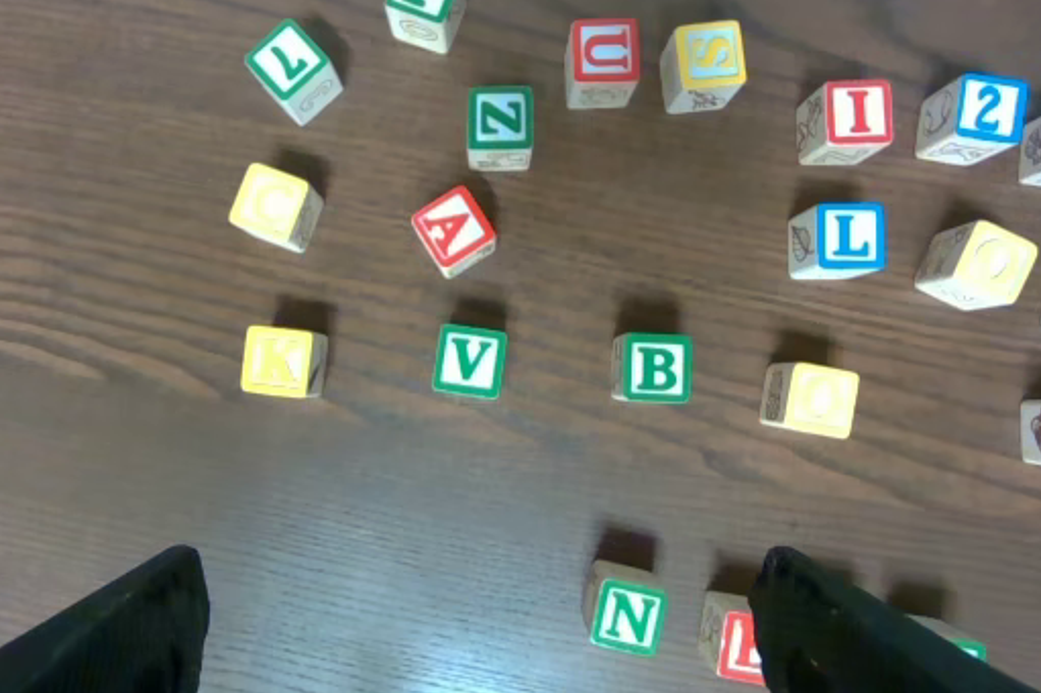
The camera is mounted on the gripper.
The red-lettered cube at [453, 227] has a width of 0.030 meters.
Relative to the camera, the yellow cube at [809, 392] sits at a depth of 0.292 meters.
The straight-line distance between the yellow cube at [809, 392] and the red-lettered cube at [453, 227] is 0.175 meters.
The yellow block at [709, 45] is at a depth of 0.299 meters.
